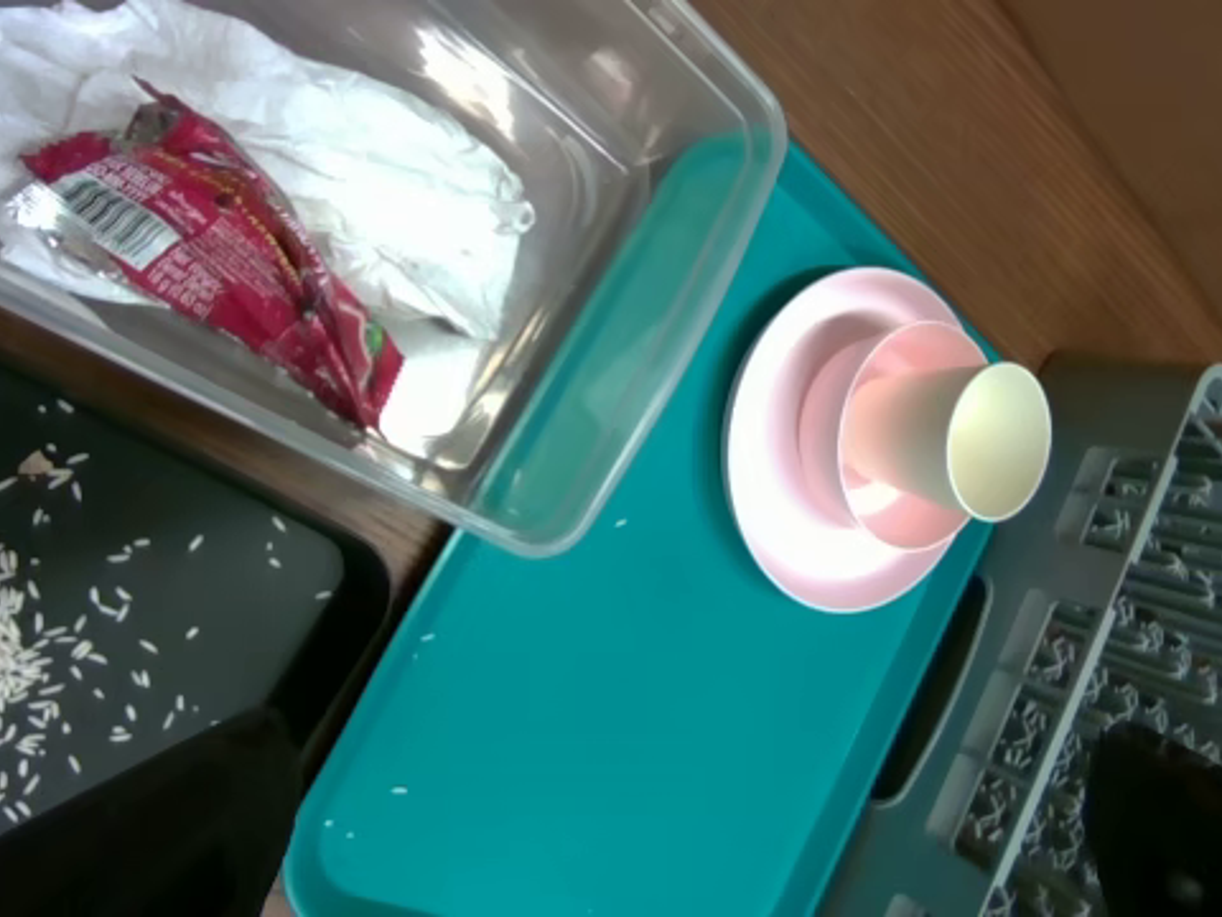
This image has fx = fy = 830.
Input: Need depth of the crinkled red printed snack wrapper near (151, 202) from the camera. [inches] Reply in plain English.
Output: I'd say 9.5 inches.
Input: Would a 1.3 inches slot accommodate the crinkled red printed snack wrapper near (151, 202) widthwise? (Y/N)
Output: N
